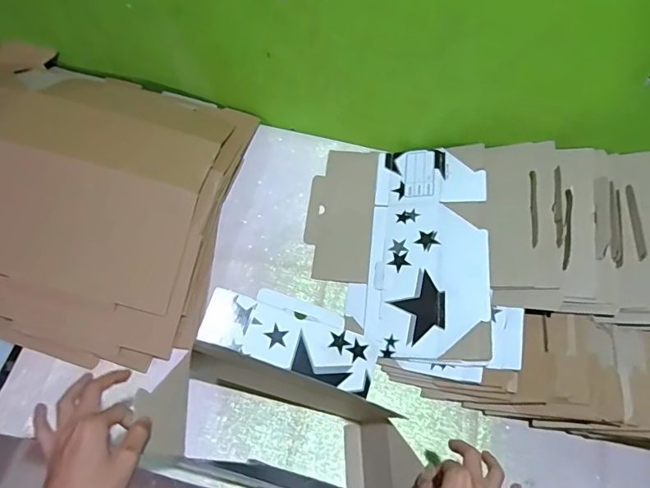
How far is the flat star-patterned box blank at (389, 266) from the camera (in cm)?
77.8
